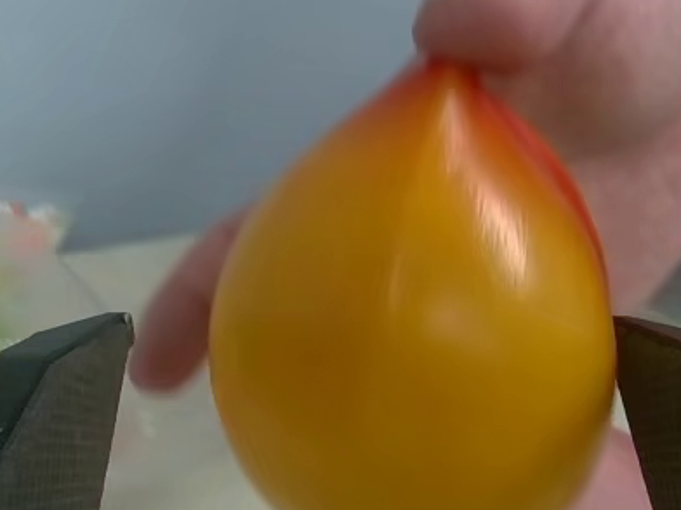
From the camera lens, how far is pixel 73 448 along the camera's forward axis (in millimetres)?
76

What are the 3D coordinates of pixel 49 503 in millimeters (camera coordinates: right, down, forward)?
(-31, 26, 69)

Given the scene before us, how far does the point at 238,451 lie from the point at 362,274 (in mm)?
36

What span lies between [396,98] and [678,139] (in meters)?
0.080

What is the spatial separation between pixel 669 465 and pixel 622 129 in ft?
0.257

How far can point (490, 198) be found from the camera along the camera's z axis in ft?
0.293

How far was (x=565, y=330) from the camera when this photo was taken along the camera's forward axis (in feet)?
0.286

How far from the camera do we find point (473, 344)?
0.277 feet

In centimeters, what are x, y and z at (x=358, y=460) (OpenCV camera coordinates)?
(0.2, 2.7, 8.8)

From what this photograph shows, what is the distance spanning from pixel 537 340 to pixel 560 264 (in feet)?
0.037

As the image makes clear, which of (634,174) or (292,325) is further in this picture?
(634,174)

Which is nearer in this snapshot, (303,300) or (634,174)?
(303,300)

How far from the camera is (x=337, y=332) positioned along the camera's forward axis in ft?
0.290

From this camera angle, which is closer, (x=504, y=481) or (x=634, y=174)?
(x=504, y=481)

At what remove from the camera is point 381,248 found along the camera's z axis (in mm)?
87

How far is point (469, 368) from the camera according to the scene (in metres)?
0.084

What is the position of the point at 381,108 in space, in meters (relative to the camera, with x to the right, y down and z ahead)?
(0.006, -0.021, 0.099)

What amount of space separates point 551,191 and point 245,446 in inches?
2.23

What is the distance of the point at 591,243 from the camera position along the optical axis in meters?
0.098

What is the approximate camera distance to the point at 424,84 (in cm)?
9.8
